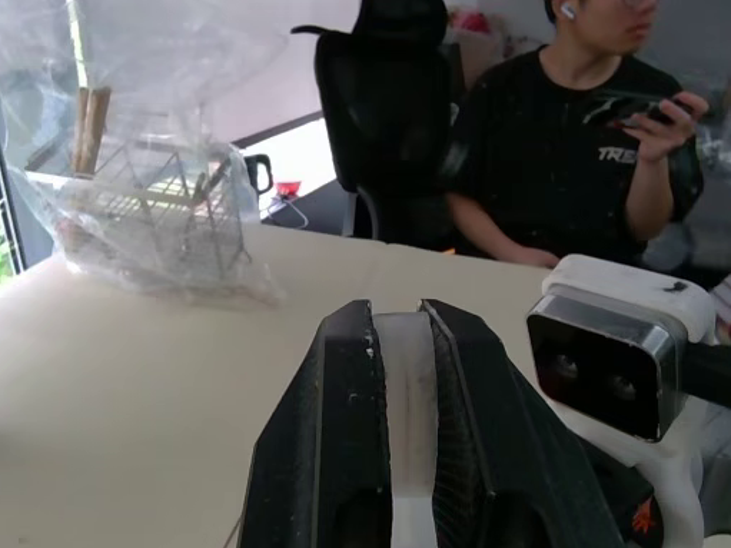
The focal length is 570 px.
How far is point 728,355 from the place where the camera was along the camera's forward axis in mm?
150

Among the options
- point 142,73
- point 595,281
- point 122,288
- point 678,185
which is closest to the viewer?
point 595,281

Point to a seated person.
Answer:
(584, 116)

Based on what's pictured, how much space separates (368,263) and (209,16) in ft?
1.138

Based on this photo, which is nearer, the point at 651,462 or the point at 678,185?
the point at 651,462

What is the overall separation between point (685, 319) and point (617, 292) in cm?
1.8

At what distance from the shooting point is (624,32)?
0.987 meters

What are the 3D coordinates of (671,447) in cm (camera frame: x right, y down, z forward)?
(9.2, 5.2, 17.3)

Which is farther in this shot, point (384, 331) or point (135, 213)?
point (135, 213)

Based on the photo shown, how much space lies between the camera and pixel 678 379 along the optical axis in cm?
15.6

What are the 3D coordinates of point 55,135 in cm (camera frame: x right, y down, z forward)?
(-27.8, -12.5, 49.2)

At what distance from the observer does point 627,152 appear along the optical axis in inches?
42.37

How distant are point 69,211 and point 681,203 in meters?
1.038

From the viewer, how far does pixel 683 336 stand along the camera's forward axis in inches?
5.97

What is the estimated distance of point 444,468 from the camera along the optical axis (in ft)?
0.257

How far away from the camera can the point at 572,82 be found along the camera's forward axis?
1.095 m

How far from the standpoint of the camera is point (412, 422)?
0.281 feet

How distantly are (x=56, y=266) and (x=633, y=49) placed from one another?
100.6cm
